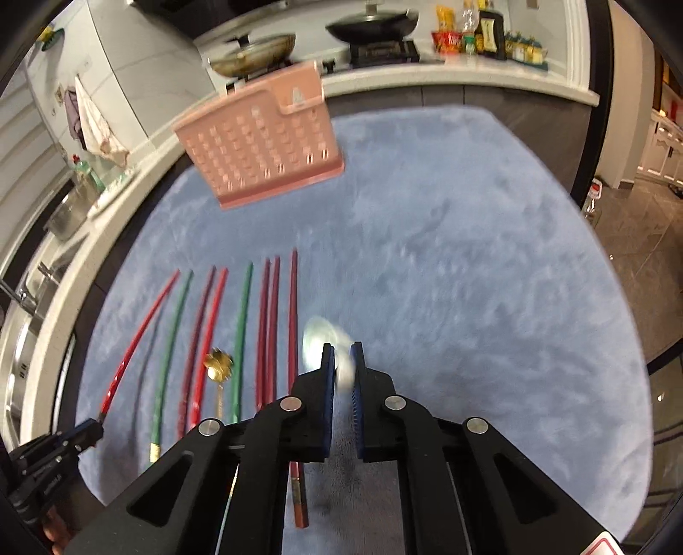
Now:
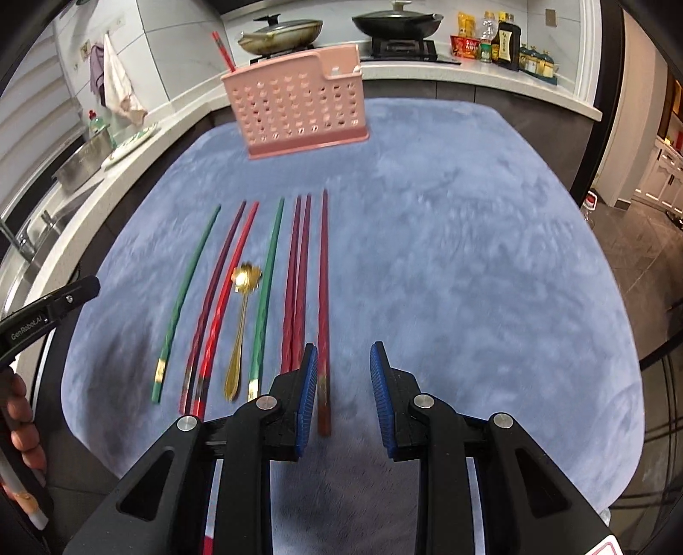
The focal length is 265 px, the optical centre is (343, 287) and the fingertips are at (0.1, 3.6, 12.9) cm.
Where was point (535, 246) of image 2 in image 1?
[542, 298]
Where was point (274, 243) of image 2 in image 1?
[243, 323]
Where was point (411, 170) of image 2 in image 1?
[392, 210]
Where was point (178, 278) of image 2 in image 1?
[159, 356]
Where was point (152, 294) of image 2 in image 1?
[138, 372]
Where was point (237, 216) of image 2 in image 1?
[207, 287]
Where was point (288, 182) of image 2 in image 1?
[258, 239]
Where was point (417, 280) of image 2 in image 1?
[396, 370]
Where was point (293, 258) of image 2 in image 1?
[262, 343]
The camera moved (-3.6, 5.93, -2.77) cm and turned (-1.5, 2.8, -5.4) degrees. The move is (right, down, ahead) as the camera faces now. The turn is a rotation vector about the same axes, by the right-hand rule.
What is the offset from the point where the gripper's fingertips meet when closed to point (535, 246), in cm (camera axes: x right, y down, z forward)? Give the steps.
In image 1: (542, 298)
Lens distortion: too large to triangulate
Depth by eye ≈ 20.5 cm
Right of the camera ≈ 18.7 cm
Down from the camera ≈ -4.0 cm
Offset = (right, down, depth) − fingertips = (18.7, -4.0, 20.5) − (0.1, 3.6, 12.9) = (18.6, -7.6, 7.6) cm
Is that point where the fingertips would close? no
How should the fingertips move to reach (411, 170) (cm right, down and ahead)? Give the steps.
In image 1: (392, 210)
Lens distortion: too large to triangulate
Depth by eye ≈ 28.7 cm
Right of the camera ≈ 8.1 cm
Down from the camera ≈ -14.0 cm
Offset = (right, down, depth) − fingertips = (8.1, -14.0, 28.7) − (0.1, 3.6, 12.9) = (8.0, -17.6, 15.8) cm
Is that point where the fingertips would close? no
